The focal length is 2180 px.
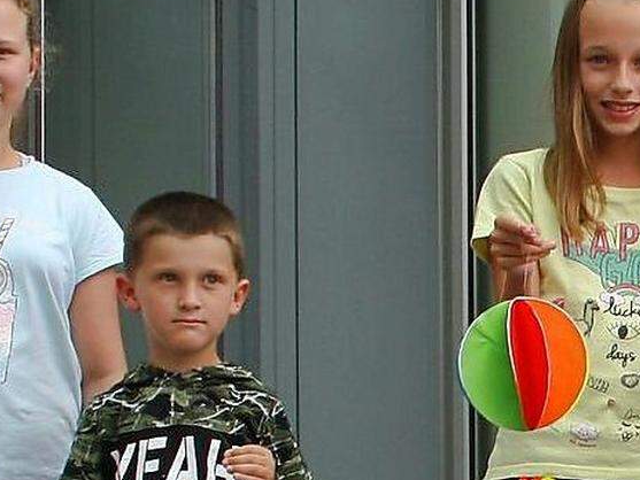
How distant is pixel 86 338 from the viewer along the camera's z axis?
375 centimetres

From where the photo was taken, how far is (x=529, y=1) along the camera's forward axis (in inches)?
252

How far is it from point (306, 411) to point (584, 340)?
5443 mm

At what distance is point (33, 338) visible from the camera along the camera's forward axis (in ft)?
12.0

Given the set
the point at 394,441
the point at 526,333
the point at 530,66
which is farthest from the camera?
the point at 394,441

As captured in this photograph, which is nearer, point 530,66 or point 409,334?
point 530,66

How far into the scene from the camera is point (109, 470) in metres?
3.52

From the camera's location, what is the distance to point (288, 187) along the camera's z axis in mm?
8963

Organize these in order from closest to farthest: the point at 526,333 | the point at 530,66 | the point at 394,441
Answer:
the point at 526,333
the point at 530,66
the point at 394,441

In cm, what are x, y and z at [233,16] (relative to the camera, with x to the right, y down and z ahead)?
(-36, -92, 901)

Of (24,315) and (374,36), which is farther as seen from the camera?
(374,36)

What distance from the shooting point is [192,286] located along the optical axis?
11.8 feet

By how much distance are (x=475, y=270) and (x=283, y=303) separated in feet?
8.14

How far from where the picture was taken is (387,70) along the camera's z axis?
8.89m

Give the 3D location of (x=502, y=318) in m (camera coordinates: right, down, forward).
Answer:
(0.29, 0.13, 3.45)

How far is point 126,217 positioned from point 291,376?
1489 mm

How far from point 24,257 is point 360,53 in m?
5.38

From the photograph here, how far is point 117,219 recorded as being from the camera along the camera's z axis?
25.1ft

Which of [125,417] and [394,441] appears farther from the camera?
[394,441]

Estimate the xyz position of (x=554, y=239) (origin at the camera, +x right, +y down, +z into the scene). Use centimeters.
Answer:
(39, 0, 365)

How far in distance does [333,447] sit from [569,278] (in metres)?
5.33

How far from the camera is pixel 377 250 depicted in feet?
29.2

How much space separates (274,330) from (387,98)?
106 cm
